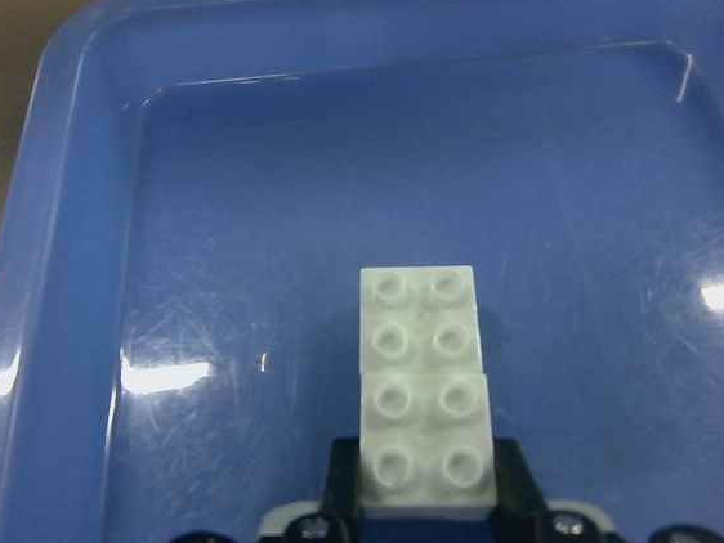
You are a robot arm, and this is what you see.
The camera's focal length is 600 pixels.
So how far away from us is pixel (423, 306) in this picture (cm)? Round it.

16

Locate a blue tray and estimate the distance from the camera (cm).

(70, 274), 17 cm

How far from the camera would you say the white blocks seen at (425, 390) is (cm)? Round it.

15

